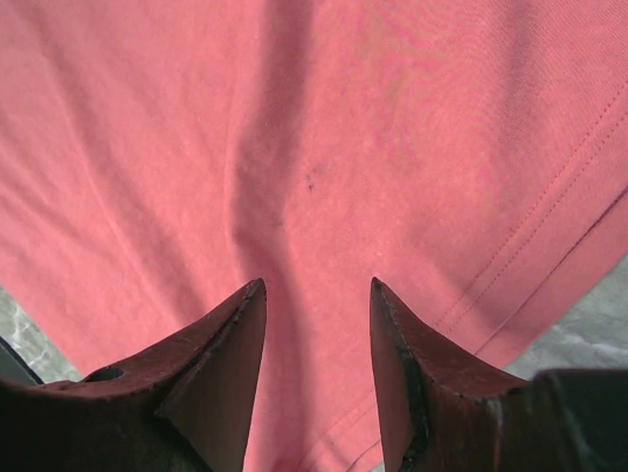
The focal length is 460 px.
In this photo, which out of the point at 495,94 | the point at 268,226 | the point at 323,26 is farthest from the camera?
the point at 268,226

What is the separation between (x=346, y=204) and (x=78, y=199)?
0.580 feet

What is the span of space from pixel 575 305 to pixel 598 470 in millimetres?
168

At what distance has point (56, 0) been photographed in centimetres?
24.7

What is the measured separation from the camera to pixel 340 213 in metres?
0.207

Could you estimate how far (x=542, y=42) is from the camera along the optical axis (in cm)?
15.5

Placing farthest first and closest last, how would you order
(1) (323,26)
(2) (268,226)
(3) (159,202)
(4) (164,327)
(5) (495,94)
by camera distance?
(4) (164,327) > (3) (159,202) > (2) (268,226) > (1) (323,26) > (5) (495,94)

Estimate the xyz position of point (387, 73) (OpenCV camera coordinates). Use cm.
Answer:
(2.9, -6.5, 18.1)

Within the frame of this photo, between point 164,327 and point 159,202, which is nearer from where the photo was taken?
point 159,202

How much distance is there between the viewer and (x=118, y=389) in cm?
6.6

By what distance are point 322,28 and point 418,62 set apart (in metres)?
0.043

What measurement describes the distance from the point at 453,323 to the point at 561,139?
0.283 feet

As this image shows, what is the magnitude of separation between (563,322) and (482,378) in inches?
5.05

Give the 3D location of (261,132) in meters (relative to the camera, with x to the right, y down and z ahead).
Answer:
(-0.023, -0.046, 0.205)

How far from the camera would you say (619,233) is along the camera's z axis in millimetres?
160

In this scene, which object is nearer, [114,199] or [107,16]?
[107,16]

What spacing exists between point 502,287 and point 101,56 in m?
0.229

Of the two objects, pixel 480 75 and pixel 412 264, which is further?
pixel 412 264

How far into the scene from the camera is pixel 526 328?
0.184m

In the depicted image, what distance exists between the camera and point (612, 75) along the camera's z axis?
0.486ft

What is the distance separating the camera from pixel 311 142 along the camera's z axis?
204 mm

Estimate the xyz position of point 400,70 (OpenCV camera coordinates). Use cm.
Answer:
(3.4, -6.5, 17.9)

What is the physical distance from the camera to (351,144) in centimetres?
19.6
